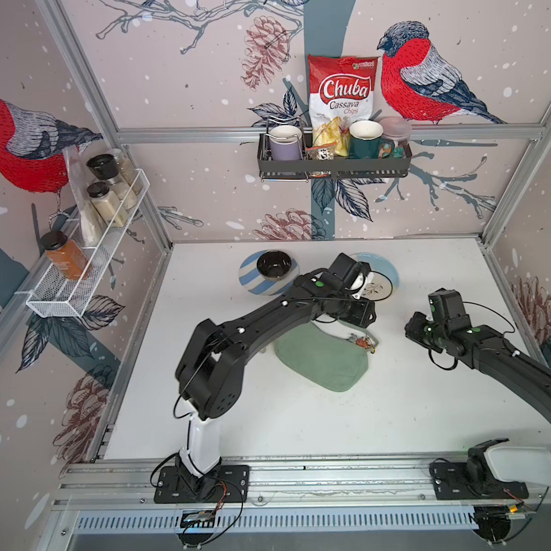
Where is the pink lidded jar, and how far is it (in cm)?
(397, 130), 86.0 cm
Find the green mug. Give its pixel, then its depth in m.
(367, 139), 0.807 m
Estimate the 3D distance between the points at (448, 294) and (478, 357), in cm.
14.2
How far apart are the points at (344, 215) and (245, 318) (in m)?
0.769
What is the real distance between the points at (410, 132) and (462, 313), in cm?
47.3
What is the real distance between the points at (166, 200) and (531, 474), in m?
1.176
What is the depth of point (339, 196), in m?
1.178
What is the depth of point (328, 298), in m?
0.635
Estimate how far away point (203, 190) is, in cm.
111.3
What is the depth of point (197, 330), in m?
0.510
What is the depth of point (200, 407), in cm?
49.4
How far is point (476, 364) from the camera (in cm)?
60.9
